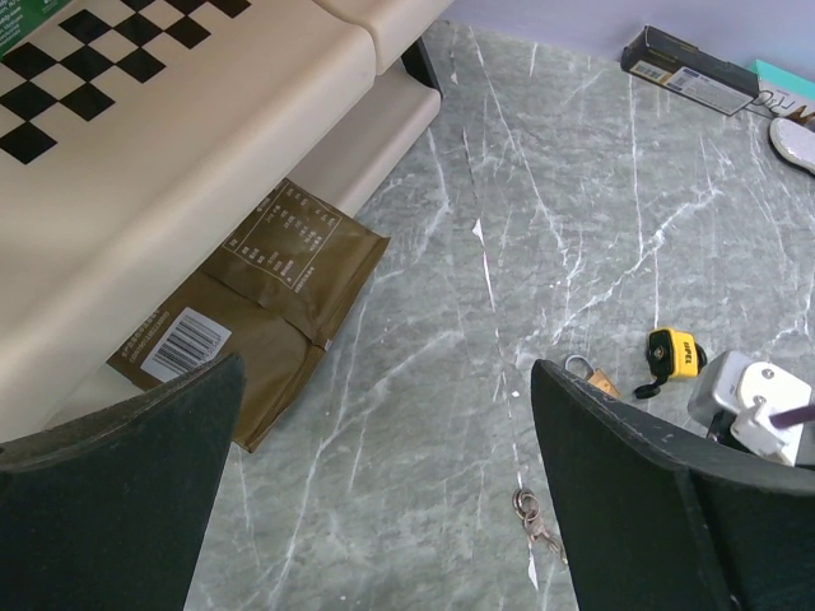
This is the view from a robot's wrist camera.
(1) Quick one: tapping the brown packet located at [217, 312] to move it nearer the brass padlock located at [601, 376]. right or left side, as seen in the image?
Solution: left
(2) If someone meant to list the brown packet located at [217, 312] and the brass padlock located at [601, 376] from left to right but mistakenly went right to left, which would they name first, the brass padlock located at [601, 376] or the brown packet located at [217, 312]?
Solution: the brass padlock
